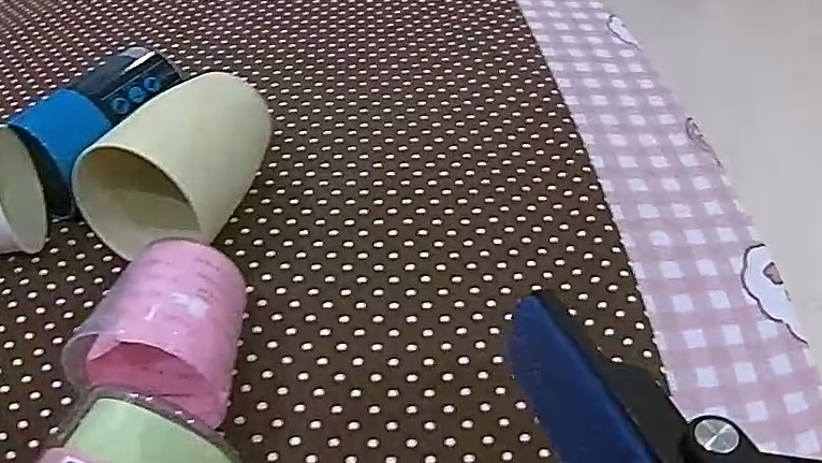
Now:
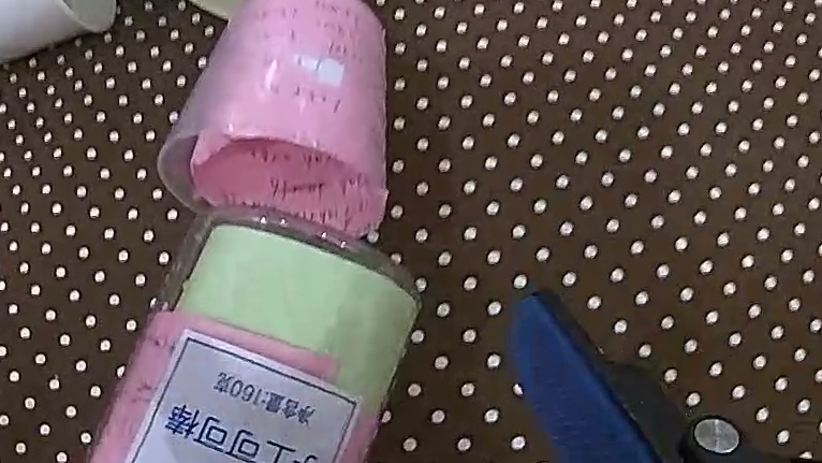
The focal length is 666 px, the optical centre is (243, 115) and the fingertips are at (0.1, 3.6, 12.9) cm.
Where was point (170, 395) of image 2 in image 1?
out of view
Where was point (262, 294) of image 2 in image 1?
[127, 442]
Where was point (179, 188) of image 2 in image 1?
[75, 377]
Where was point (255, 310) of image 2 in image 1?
[119, 451]
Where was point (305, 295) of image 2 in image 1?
[158, 448]
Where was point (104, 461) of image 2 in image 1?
out of view
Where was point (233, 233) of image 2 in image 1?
[112, 403]
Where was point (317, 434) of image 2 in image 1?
out of view
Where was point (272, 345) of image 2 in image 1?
out of view
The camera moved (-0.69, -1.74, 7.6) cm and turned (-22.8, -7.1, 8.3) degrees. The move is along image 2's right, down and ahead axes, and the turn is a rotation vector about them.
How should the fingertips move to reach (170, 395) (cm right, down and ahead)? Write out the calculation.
Same point in image 1: out of view, so can't triangulate
Depth by eye ≈ 14.0 cm
Right of the camera ≈ -1.6 cm
Down from the camera ≈ 6.3 cm
From the fingertips = (right, down, depth) - fingertips = (-1.6, 6.3, 14.0) - (0.1, 3.6, 12.9) = (-1.7, 2.7, 1.1) cm
Between the fingers? no
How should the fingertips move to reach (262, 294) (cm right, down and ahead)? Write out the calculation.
Same point in image 1: (127, 442)
Lens distortion: too large to triangulate
Depth by eye ≈ 15.3 cm
Right of the camera = (x - centre x) * depth / focal length = (262 - 243) * 15.3 / 666 = 0.4 cm
Down from the camera = (y - centre y) * depth / focal length = (294 - 115) * 15.3 / 666 = 4.1 cm
From the fingertips = (right, down, depth) - fingertips = (0.4, 4.1, 15.3) - (0.1, 3.6, 12.9) = (0.3, 0.5, 2.4) cm
Between the fingers? no
